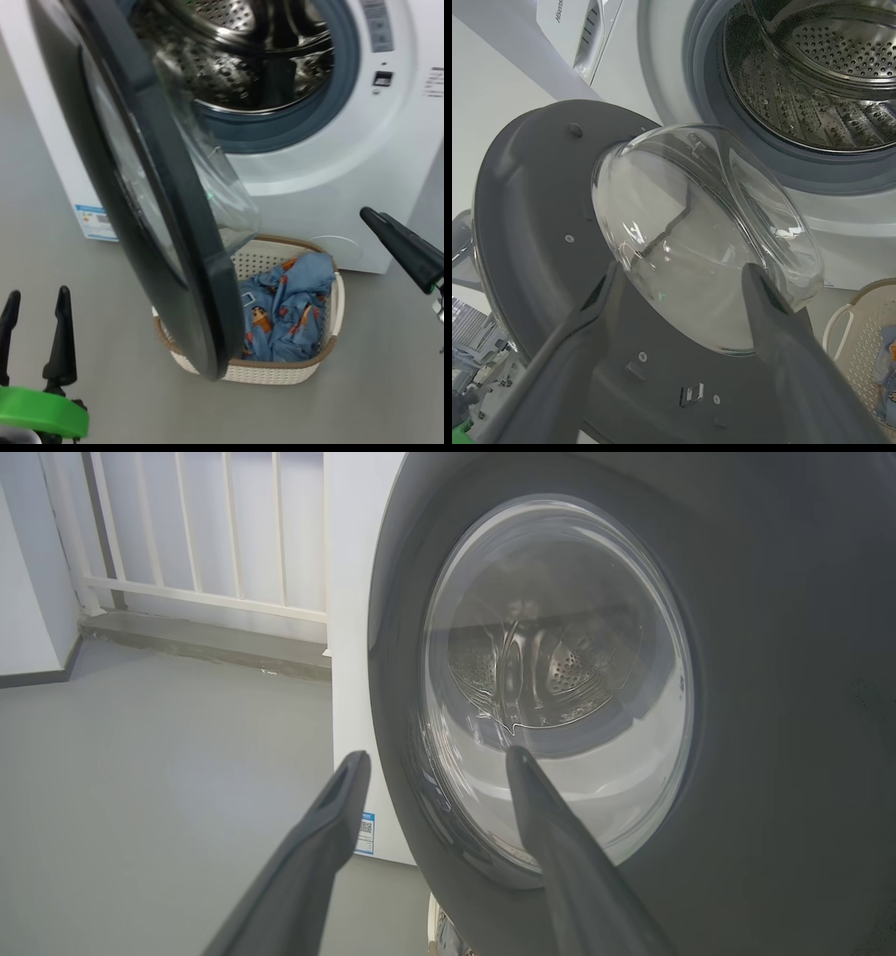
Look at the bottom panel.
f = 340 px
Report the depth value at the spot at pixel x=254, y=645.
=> 131 cm
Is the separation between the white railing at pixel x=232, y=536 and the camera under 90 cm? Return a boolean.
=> false
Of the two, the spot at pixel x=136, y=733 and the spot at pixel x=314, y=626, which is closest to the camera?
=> the spot at pixel x=136, y=733
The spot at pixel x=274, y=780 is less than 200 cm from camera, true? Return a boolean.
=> true
